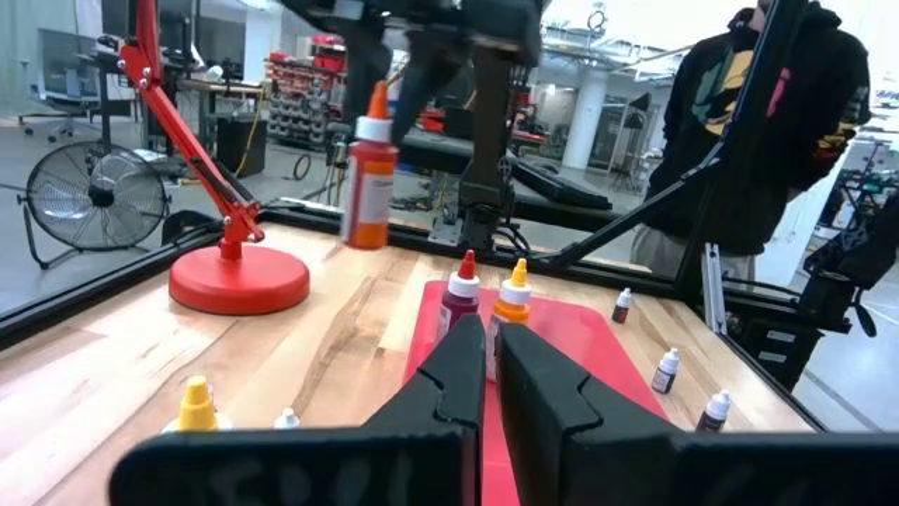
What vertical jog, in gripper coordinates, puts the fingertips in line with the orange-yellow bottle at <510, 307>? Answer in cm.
For the arm to point straight at the orange-yellow bottle at <510, 307>, its up/down shift in the gripper's frame is 13.3 centimeters down.
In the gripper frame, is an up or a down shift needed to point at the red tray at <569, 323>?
In the gripper's frame, pointing straight at the red tray at <569, 323> requires the gripper to move down.
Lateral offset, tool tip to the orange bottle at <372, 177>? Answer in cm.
10.0 centimeters to the left to line up with the orange bottle at <372, 177>.
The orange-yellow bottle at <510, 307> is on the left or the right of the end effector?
From what I can see, right.
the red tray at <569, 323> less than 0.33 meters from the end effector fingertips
No
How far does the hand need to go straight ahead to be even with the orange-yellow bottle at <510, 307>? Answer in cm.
The orange-yellow bottle at <510, 307> is 28.6 centimeters ahead.
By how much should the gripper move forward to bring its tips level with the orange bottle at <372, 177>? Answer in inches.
Still 15.9 inches.
